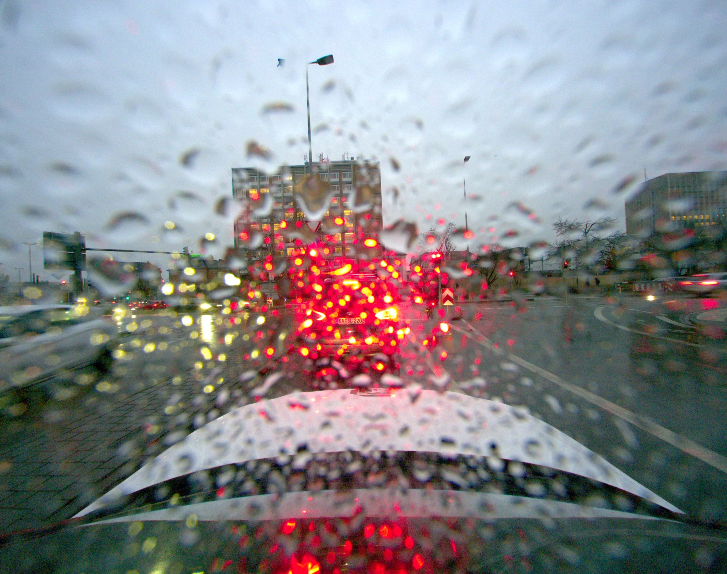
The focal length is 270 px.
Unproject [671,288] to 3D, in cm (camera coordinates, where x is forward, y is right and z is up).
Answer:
(2171, 2417, -24)

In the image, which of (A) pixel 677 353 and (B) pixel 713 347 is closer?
(A) pixel 677 353

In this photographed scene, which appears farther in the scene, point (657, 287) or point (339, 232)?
point (657, 287)

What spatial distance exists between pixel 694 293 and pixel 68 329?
29476 mm

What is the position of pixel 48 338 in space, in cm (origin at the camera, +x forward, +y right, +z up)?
(438, -516, -84)

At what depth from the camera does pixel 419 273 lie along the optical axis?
41.7 ft

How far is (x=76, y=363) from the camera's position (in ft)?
16.0

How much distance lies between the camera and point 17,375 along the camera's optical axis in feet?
13.1

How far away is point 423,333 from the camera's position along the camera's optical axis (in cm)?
1249

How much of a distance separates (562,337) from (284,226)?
1115cm

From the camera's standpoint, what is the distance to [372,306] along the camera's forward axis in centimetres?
491

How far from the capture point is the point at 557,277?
5420 centimetres

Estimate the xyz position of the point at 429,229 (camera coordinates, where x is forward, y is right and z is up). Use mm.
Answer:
(12478, 2807, 2525)

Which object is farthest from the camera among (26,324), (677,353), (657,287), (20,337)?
(657,287)

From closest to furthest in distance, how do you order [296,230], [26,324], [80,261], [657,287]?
[26,324], [296,230], [80,261], [657,287]

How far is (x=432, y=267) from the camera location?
12521mm

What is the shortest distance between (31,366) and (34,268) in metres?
76.8

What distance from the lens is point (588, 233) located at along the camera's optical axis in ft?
151

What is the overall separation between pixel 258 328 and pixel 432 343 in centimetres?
2150

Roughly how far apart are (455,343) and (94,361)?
1155 centimetres

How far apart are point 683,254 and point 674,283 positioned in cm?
3589

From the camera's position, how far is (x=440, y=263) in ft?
41.0

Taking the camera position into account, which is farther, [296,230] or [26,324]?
[296,230]
